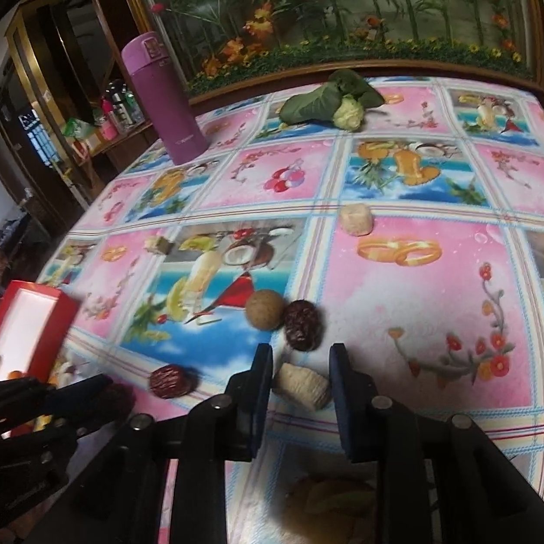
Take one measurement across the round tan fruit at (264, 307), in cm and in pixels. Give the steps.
True size: about 2.2 cm
Opposite edges: (260, 330), (268, 289)
Size in pixels = sqrt((268 - 260)^2 + (330 - 289)^2) = 42 px
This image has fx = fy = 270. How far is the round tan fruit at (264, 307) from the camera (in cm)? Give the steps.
Distance from the camera = focal length * true size / size in pixels = 270 * 2.2 / 42 = 14.1 cm
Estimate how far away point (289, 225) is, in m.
0.198
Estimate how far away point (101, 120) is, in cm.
116.5
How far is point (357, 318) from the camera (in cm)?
14.1
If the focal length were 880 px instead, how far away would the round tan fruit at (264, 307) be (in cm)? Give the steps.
Distance from the camera = focal length * true size / size in pixels = 880 * 2.2 / 42 = 46.1 cm
